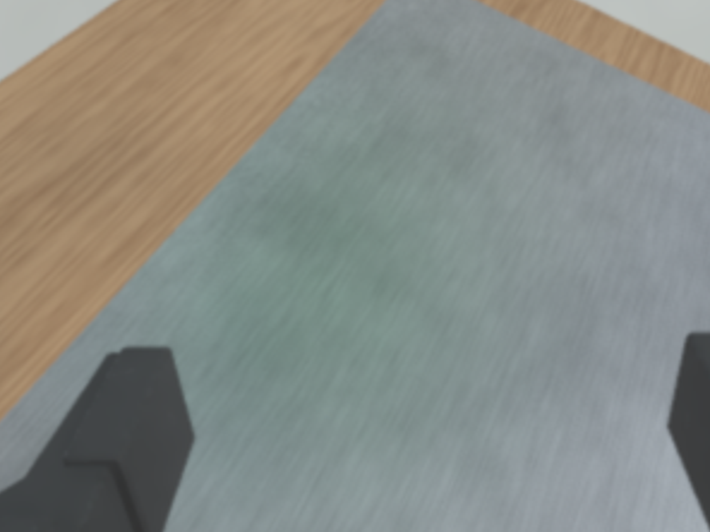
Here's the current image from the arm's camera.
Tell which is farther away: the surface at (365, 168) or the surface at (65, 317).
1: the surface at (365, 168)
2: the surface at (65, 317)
1
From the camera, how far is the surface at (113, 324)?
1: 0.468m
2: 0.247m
2
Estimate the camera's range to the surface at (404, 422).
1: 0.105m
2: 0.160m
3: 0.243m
3
